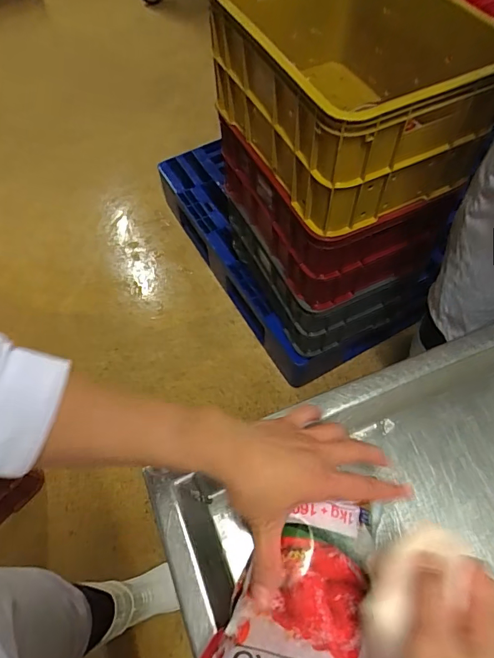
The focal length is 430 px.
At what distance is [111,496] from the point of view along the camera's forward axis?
1.211 metres

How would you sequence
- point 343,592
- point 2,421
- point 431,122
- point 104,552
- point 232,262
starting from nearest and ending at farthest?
point 2,421, point 343,592, point 431,122, point 104,552, point 232,262

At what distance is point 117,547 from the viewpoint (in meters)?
1.146

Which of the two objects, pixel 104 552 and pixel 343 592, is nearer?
pixel 343 592

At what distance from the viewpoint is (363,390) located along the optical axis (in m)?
0.478

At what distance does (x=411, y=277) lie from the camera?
1.109 m

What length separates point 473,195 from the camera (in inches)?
27.35

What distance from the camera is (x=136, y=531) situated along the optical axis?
116.8 centimetres

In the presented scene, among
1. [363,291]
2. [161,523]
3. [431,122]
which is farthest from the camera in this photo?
[363,291]

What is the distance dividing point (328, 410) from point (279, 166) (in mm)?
552

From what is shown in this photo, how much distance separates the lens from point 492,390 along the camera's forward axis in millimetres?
501

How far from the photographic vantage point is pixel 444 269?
79.2 centimetres

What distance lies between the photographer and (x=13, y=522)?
3.740ft

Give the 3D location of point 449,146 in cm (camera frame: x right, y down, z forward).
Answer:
(34.3, -30.9, 73.3)

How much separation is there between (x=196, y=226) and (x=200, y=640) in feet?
4.386

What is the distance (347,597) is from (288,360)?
101.2 centimetres

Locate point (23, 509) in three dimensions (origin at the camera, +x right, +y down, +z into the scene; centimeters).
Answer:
(-59.8, 48.2, 116.2)

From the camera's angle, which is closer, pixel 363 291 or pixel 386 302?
pixel 363 291

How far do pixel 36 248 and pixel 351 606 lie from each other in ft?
5.801

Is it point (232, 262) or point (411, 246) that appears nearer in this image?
point (411, 246)

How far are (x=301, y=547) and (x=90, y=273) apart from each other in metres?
1.499

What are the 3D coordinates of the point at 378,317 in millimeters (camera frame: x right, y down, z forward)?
(360, -33, 1192)

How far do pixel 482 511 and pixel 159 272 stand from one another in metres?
1.392
